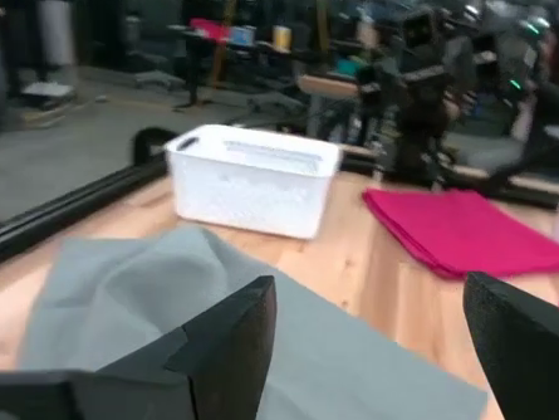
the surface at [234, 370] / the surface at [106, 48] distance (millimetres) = 5778
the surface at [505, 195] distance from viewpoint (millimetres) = 679
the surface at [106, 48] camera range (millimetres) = 5132
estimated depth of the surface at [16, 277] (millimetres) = 379
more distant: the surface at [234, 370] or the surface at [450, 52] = surface at [450, 52]
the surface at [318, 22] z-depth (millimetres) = 3862
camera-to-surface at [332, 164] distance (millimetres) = 546
